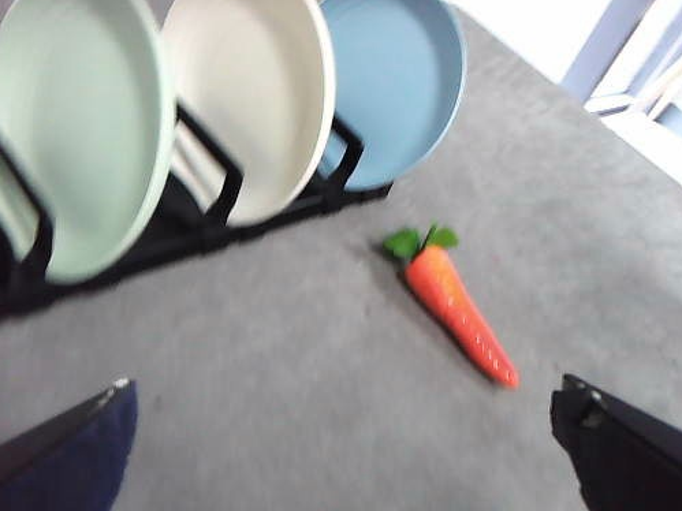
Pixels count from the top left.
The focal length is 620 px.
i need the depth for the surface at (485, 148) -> around 806 mm
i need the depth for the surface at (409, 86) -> around 598 mm
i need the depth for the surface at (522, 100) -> around 952 mm
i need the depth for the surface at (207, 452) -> around 391 mm
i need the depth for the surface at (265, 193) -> around 498 mm
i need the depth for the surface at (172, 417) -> around 403 mm
